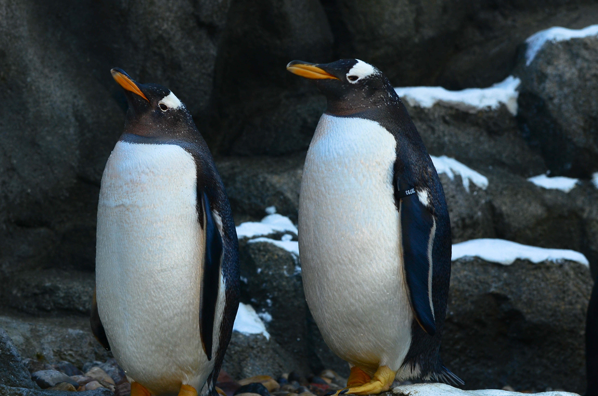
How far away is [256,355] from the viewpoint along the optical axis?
7.33 meters

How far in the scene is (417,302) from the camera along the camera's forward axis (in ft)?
14.7

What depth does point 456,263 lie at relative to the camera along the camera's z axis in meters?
8.06

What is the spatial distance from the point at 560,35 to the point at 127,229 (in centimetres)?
603

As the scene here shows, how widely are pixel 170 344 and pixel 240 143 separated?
5.41m

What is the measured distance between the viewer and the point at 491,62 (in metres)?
10.7

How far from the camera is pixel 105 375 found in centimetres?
655

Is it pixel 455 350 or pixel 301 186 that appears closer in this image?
pixel 301 186

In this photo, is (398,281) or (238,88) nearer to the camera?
(398,281)

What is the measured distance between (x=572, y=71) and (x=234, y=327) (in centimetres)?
367

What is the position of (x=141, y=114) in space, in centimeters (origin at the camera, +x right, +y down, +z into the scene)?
(-57, -30, 502)

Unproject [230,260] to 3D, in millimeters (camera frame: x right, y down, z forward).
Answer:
(-241, 218, 4910)

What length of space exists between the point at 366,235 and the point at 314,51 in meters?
5.55

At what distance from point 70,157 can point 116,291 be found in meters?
3.85

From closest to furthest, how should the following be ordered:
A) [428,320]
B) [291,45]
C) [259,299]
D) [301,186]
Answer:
1. [428,320]
2. [301,186]
3. [259,299]
4. [291,45]

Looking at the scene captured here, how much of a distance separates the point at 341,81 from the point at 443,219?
2.02ft

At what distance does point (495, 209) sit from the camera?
923 centimetres

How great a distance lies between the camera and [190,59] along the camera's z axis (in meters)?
8.89

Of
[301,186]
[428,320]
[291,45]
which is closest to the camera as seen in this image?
[428,320]

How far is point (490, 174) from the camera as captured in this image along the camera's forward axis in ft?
31.4

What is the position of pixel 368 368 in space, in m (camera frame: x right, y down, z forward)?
(0.25, 0.60, 4.90)

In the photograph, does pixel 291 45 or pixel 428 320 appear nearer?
pixel 428 320

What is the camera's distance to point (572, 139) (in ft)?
32.5
